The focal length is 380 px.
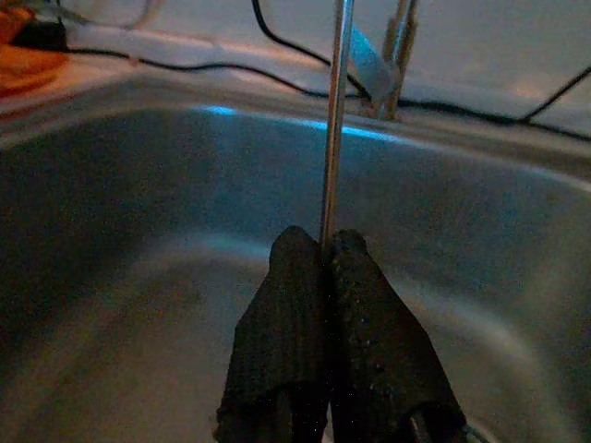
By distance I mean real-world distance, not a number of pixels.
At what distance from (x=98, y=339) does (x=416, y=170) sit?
0.315 metres

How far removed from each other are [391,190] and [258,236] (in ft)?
0.488

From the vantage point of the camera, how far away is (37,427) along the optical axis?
0.260m

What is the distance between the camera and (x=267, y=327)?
0.206 feet

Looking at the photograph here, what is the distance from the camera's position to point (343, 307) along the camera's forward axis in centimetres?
6.9

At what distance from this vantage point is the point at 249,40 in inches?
16.26

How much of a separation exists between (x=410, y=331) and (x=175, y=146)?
333 millimetres

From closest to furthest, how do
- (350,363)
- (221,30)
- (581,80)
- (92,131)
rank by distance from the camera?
1. (350,363)
2. (92,131)
3. (581,80)
4. (221,30)

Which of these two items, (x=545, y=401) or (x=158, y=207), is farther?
(x=158, y=207)

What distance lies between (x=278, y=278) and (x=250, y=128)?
303 mm

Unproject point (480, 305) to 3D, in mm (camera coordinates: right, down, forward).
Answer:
(184, 85, 362)

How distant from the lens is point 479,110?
0.382m

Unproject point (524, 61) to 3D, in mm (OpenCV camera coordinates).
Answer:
(226, -153, 359)

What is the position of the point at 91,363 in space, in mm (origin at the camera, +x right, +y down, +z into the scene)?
(-163, 118, 301)

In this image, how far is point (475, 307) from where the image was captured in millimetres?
365

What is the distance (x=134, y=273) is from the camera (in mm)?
365

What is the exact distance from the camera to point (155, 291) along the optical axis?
0.367 m

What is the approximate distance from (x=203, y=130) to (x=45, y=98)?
130 mm

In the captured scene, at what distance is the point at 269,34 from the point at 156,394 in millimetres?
337

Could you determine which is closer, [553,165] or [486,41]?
[553,165]

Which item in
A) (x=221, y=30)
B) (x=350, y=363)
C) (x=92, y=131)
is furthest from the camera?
(x=221, y=30)

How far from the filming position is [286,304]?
0.066m
